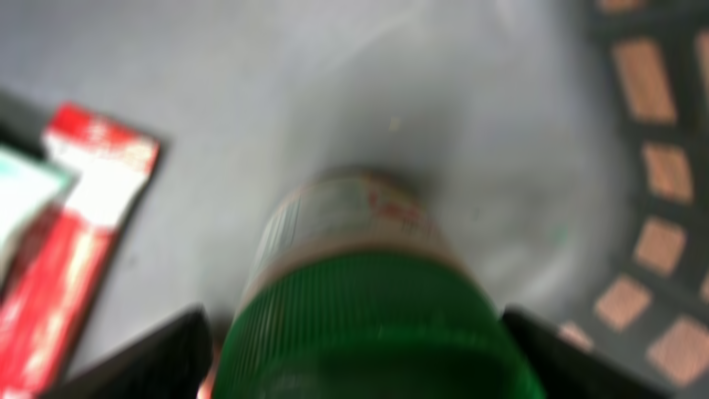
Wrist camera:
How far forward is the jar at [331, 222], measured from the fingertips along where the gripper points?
0.9 cm.

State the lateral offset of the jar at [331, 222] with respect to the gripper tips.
Left by 0.5 cm.

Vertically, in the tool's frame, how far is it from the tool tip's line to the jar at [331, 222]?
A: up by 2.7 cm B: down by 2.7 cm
A

